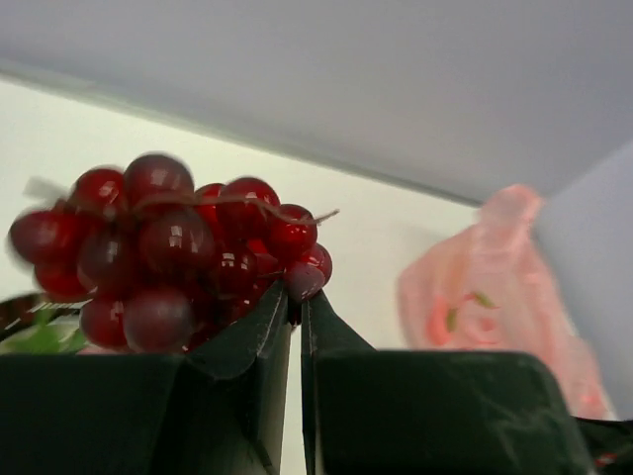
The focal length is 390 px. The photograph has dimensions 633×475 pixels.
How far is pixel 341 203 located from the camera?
68.9 cm

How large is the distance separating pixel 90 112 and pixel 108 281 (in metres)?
0.532

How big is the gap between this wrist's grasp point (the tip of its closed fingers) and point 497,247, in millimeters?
403

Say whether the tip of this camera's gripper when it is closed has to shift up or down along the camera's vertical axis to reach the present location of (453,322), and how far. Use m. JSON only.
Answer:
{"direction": "down", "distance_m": 0.096}

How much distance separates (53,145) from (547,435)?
0.620 m

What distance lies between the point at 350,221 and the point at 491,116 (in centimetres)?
30.9

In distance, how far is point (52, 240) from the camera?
144 mm

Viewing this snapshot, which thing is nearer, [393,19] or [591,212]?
[393,19]

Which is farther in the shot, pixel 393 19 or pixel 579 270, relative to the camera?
pixel 579 270

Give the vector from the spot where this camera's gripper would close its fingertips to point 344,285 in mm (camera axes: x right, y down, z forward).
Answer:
(54, 53, 430)

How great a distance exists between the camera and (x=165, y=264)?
0.146 meters

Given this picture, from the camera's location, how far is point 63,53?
1.716ft

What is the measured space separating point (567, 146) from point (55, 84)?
35.38 inches

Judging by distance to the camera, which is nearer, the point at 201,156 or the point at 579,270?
the point at 201,156

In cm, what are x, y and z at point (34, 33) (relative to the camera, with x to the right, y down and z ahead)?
(-35.9, -26.3, 50.0)

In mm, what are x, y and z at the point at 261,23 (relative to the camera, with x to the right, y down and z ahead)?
(-67, -285, 514)

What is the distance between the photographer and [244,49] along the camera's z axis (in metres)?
0.542

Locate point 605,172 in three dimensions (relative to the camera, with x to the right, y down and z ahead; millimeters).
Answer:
(593, -131, 779)

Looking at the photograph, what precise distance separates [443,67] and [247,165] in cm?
34.2

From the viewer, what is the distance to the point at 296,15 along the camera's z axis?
509mm

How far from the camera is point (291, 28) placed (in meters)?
0.522

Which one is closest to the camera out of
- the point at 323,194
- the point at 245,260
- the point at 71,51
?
the point at 245,260

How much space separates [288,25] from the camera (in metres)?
0.518

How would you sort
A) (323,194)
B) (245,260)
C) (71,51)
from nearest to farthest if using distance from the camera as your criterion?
(245,260)
(71,51)
(323,194)

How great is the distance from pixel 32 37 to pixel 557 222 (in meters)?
0.998

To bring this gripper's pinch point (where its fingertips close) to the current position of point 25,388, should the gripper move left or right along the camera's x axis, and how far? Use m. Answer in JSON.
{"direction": "left", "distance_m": 0.019}

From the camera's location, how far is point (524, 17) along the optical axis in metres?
0.536
